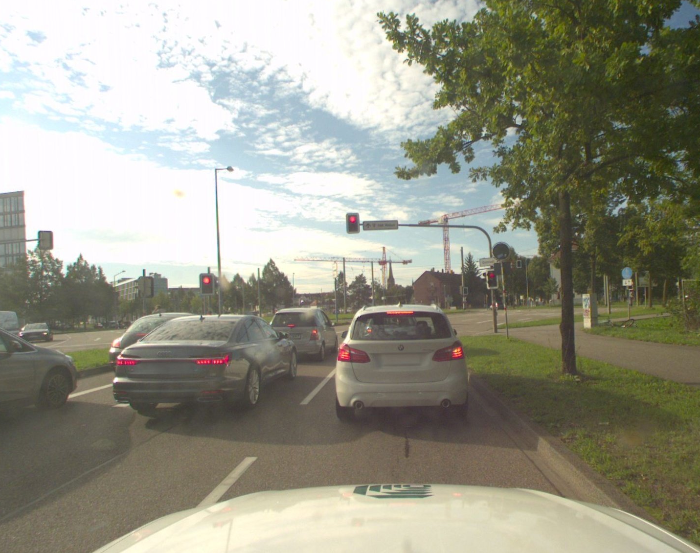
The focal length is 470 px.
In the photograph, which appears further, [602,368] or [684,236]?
[684,236]

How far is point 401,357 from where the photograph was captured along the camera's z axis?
5885 mm

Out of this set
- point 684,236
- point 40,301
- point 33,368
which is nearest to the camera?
point 33,368

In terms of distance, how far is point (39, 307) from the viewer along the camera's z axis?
70233mm

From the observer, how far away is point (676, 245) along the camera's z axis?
10.6 metres

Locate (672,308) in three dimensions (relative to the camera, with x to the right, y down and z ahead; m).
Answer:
(11.65, 1.11, 16.14)

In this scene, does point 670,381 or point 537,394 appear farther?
point 670,381

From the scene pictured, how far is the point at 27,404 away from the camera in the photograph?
24.4 ft

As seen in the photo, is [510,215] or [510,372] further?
[510,215]

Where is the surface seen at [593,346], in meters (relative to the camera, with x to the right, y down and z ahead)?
(6.94, 1.95, 12.86)

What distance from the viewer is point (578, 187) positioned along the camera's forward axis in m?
9.16

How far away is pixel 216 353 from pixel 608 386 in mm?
5846

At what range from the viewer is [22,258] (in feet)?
235

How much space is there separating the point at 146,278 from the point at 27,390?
1600cm

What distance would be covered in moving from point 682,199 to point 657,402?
436cm

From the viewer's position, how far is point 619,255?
1116 inches

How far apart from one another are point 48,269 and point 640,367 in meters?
83.5

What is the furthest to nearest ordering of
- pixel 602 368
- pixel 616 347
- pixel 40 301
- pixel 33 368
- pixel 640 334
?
1. pixel 40 301
2. pixel 640 334
3. pixel 616 347
4. pixel 602 368
5. pixel 33 368

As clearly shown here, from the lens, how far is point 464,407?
5.80m

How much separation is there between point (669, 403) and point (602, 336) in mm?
11104

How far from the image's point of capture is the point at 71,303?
74.5 meters

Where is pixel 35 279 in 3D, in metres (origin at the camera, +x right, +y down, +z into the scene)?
(-43.68, 0.62, 70.50)

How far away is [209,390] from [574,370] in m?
5.86
